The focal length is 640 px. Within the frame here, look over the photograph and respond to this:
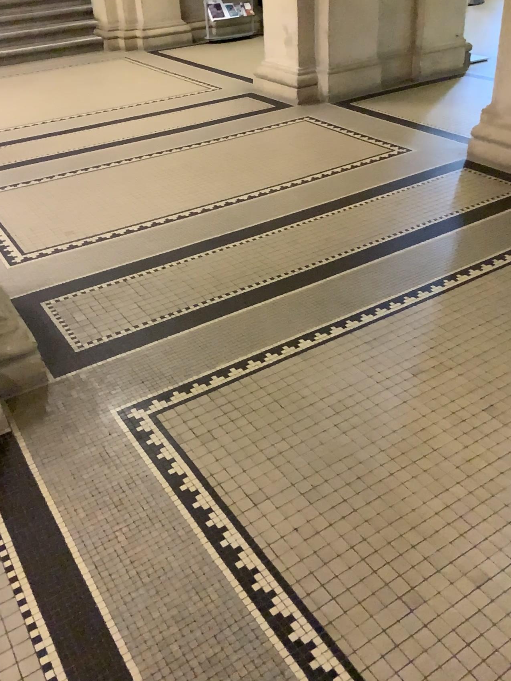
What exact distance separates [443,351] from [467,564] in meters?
0.96

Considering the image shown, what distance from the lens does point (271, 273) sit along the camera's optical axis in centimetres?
301

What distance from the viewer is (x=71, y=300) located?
2.89 meters

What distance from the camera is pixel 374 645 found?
4.82ft

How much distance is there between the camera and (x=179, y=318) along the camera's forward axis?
270 cm

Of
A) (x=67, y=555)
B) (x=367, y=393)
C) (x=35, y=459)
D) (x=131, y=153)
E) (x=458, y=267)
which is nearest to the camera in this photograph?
(x=67, y=555)

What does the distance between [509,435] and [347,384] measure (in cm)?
56

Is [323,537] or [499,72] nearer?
[323,537]

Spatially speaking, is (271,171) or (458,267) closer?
(458,267)

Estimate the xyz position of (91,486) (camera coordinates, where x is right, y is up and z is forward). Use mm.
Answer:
(-488, -435, 1921)

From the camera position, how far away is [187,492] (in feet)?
6.19

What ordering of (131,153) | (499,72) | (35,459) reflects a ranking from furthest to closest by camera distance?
(131,153)
(499,72)
(35,459)

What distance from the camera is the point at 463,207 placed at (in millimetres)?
3528

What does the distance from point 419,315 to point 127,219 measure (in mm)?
1835

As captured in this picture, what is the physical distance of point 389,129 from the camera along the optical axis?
490 centimetres

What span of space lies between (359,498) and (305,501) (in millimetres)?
155

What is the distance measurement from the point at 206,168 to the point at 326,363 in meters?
2.38

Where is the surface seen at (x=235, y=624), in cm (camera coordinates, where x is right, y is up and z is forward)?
(-5, -67, 153)

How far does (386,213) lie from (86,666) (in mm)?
2759

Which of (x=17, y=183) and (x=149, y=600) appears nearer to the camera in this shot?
(x=149, y=600)

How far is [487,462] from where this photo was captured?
1.91 metres

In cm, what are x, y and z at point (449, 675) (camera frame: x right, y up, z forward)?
(42, -73, 141)

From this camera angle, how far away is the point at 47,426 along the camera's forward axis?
217 centimetres
